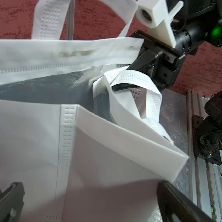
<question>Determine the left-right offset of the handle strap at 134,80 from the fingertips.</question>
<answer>My estimate is 65 mm to the right.</answer>
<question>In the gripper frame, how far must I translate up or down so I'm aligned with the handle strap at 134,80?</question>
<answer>Should be 30 mm up.</answer>
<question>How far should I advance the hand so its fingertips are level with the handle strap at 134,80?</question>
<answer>Approx. 140 mm.</answer>
